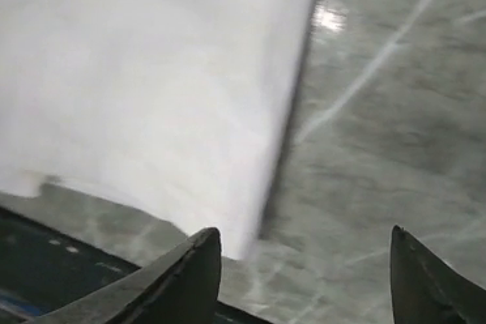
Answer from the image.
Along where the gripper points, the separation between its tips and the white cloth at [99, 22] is 100 mm.
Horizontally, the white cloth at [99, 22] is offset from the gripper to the left.
